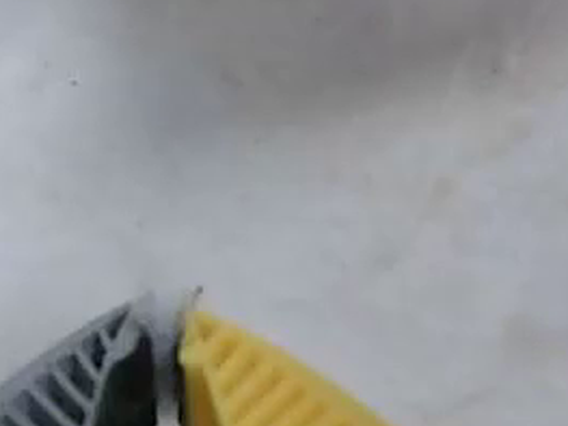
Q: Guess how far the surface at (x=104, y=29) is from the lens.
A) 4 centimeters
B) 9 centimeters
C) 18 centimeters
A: C) 18 centimeters
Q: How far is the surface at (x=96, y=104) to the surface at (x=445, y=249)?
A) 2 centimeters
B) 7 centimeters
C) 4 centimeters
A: B) 7 centimeters
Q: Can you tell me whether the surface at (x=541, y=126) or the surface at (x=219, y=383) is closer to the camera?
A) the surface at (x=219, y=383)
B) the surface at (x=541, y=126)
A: A) the surface at (x=219, y=383)
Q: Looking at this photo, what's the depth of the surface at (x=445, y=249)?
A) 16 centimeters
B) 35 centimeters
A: A) 16 centimeters
